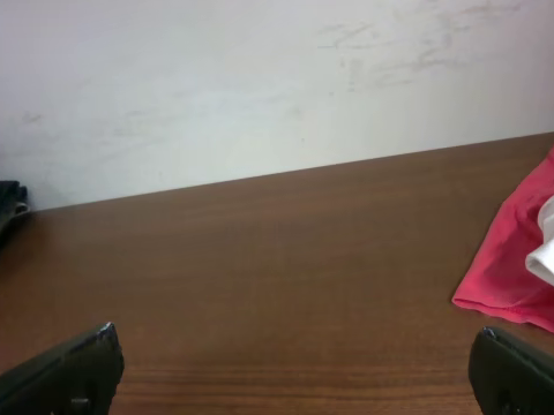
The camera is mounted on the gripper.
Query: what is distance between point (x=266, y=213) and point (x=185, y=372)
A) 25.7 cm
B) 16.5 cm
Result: A)
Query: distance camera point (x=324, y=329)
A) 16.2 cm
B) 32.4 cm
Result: B)
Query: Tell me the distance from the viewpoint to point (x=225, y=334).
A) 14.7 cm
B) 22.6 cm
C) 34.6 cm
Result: C)
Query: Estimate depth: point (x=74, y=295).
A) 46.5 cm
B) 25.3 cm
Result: A)
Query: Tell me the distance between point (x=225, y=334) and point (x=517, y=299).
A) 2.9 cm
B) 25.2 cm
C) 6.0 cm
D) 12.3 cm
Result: B)
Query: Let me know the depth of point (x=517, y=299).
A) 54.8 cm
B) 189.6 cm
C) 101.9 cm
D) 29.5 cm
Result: D)
